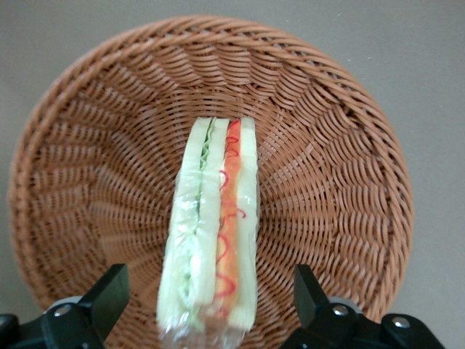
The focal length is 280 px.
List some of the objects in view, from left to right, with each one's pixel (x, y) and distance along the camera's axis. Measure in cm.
1. brown wicker basket: [96, 164], 24.3 cm
2. wrapped sandwich: [208, 281], 13.7 cm

